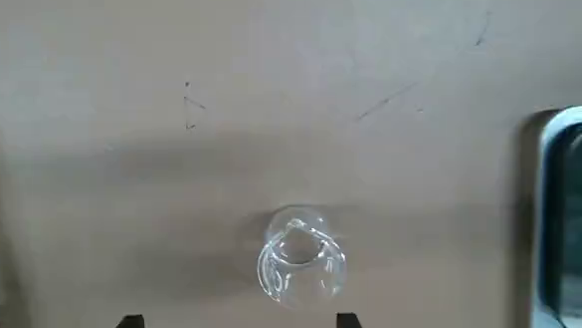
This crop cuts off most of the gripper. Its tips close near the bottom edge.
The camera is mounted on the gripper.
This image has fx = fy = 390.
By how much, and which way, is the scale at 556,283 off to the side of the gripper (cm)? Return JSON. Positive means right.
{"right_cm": 19.6}
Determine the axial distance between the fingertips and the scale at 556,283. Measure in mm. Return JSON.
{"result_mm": 89}
